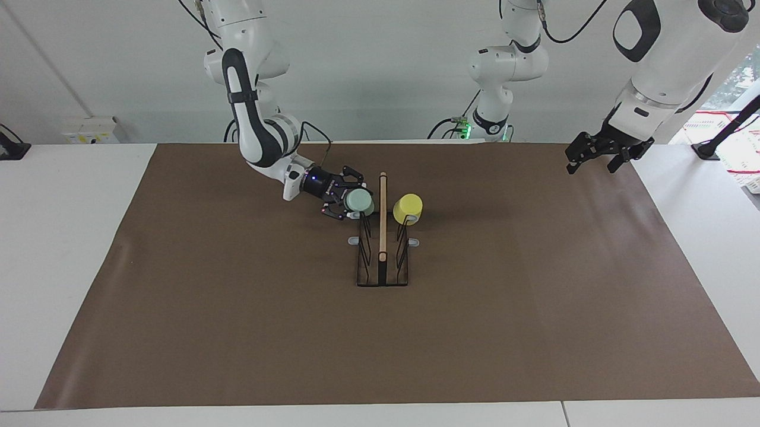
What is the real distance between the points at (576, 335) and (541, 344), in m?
0.093
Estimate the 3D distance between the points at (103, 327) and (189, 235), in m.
0.289
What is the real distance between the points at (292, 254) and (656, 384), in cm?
92.0
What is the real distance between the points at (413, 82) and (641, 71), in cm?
129.3
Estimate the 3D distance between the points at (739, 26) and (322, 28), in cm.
139.3
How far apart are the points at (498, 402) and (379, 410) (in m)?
0.259
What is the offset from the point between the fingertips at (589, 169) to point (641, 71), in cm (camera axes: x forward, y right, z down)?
-19.7, -3.2, -13.2
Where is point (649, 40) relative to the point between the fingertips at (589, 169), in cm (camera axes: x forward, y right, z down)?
-22.1, -3.8, -17.0
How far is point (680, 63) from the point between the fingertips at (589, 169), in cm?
28.4
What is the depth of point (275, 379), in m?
0.811
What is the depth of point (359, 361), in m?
0.837
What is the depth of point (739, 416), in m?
0.791
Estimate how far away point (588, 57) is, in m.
1.700
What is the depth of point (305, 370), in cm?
82.3
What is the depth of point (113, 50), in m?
1.571
